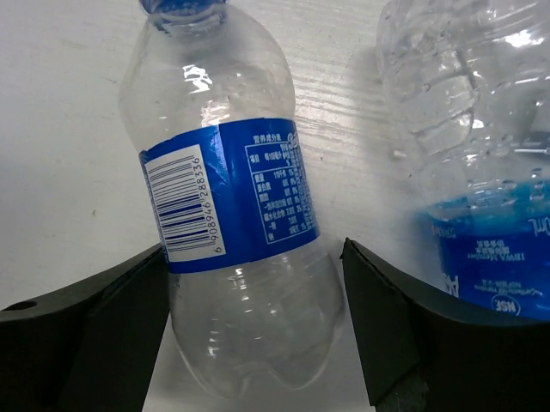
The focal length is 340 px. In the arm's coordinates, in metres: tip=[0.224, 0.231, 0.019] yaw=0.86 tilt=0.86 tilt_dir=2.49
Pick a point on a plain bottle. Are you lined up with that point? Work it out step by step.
Plain bottle: pixel (268, 313)
Going straight down, the gripper lands at: (261, 248)
Error right in the image ≈ 0.005 m
Error up in the image ≈ -0.020 m
Image right, in the arm's axes = (cos(yaw), sin(yaw)) = (cos(0.86), sin(0.86)) = (0.652, 0.758)
Image up, in the arm's axes = (-sin(yaw), cos(yaw)) = (-0.758, 0.652)
Move = error right × image right + error up × image up = 0.005 × (0.652, 0.758) + (-0.020) × (-0.758, 0.652) = (0.018, -0.009) m
New position = tip + move = (0.224, 0.231) + (0.018, -0.009) = (0.242, 0.222) m
Distance to move = √(0.018² + (-0.009)²) = 0.02012 m
Lined up (within 0.02 m)? 0.02012 ≥ 0.02, so no
